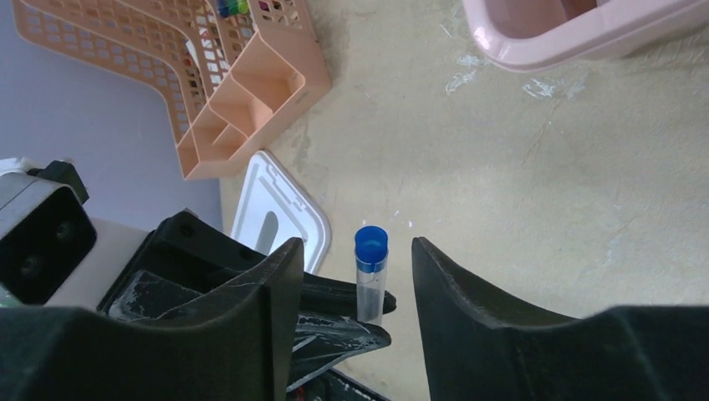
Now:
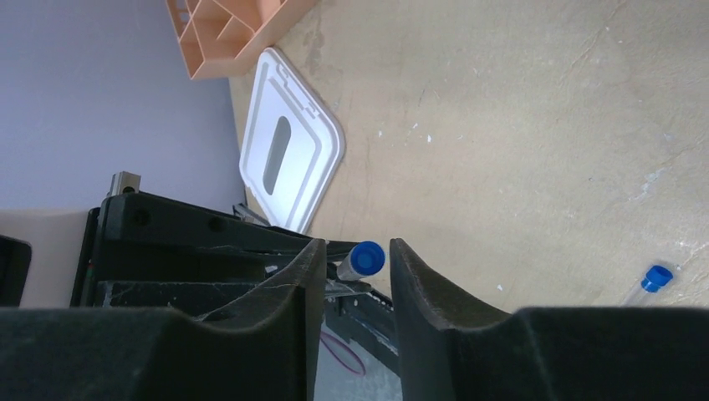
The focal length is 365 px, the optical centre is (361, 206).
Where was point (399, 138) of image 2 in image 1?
[382, 225]
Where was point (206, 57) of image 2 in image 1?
[201, 159]
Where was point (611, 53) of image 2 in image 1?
[557, 141]
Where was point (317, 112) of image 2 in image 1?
[304, 205]
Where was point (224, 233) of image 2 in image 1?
moved
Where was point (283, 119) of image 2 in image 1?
[270, 213]
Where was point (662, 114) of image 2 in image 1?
[608, 188]
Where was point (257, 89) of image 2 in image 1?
[246, 187]
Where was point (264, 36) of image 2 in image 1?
[256, 140]
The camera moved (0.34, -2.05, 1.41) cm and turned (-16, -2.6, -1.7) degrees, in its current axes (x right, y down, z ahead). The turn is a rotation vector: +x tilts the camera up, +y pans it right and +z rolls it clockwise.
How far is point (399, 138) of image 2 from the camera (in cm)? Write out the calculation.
Match in image 1: (382, 225)
Lens distortion: small
With the camera's turn undone = (382, 225) rotated by (16, 2.6, 1.7) degrees = (400, 122)
Parallax in y = 122 - 138 = -16 px
Pixels from centre = 122 - 206 = -84 px
Depth = (focal length × move down - pixels from centre × move ahead) / parallax = (365 × (-2.05) - (-84) × 1.41) / (-16) = (-748.25 - (-118.44)) / (-16) = -629.81 / (-16) = 39.4 cm
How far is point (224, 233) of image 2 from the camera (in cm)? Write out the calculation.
Match in image 1: it moved, so can't triangulate
Depth by eye ≈ 17.4 cm
